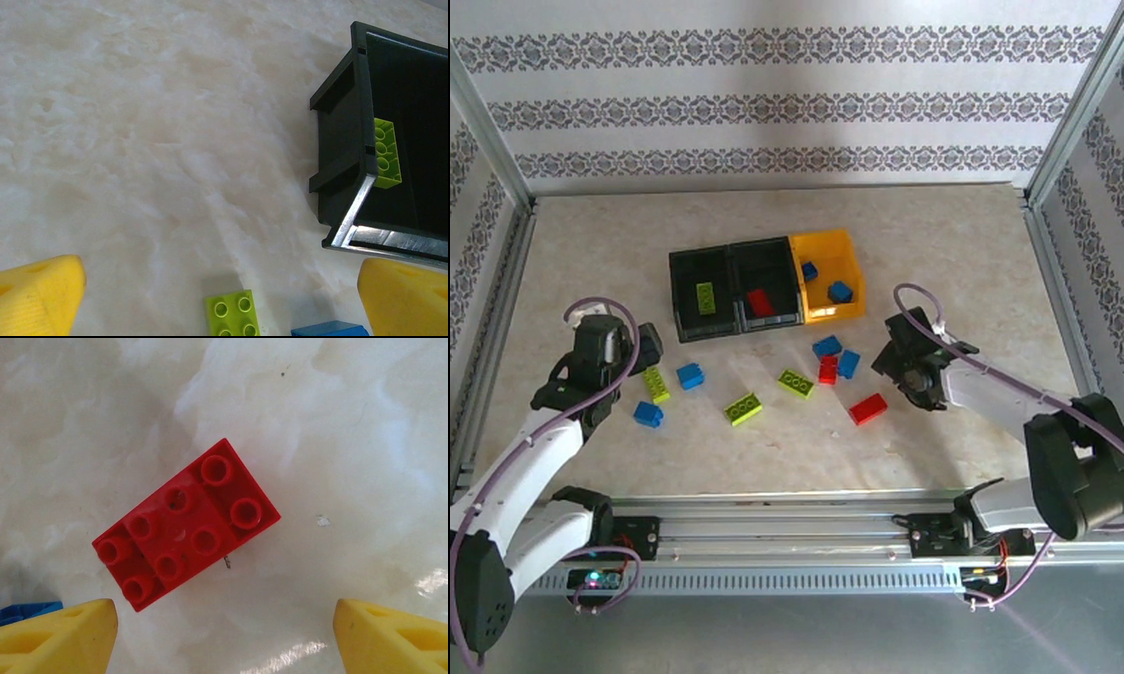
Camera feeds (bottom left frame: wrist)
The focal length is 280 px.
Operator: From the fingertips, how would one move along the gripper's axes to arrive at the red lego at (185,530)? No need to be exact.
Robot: 1 inch left / 1 inch up / 0 inches forward
